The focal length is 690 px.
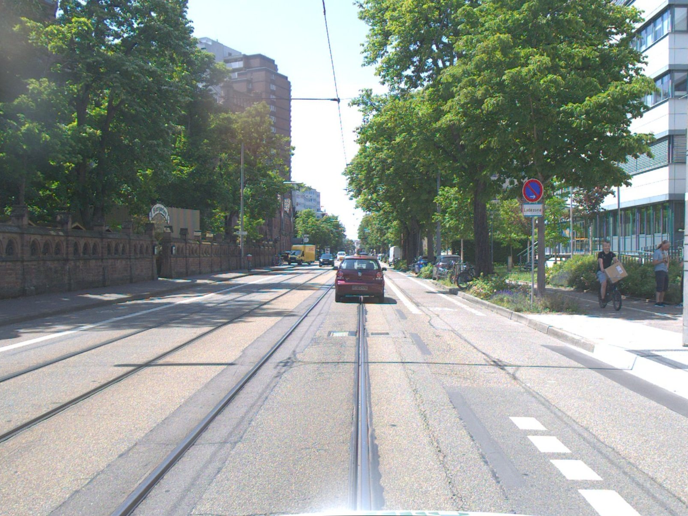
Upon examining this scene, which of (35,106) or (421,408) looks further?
(35,106)

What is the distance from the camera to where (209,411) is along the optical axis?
6948 mm

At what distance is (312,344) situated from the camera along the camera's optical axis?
39.3 feet

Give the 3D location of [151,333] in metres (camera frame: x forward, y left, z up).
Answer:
(13.64, 3.72, -1.39)

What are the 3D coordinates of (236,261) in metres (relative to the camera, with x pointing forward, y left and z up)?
(61.58, 9.46, -0.27)

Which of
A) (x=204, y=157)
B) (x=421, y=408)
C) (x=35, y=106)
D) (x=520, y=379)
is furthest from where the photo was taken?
(x=204, y=157)

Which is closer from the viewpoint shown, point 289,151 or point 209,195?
point 209,195

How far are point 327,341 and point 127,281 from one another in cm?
2302

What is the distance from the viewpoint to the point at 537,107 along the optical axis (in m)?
19.2

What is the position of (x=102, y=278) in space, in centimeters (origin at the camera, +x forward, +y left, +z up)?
(3009, 1026, -85)

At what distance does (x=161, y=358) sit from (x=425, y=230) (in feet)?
159

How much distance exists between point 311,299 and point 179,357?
13.0 m

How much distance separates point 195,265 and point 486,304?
2834 cm

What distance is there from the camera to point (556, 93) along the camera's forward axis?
739 inches

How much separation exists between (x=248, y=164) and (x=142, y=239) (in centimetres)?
3901

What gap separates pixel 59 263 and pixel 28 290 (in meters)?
2.83

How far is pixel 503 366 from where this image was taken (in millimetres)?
9813

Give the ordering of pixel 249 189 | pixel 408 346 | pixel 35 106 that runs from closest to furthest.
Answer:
pixel 408 346
pixel 35 106
pixel 249 189

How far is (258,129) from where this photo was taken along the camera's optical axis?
7005 centimetres

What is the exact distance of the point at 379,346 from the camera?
38.2 feet

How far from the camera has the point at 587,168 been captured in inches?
724

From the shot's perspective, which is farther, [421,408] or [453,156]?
[453,156]

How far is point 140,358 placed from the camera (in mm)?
10469
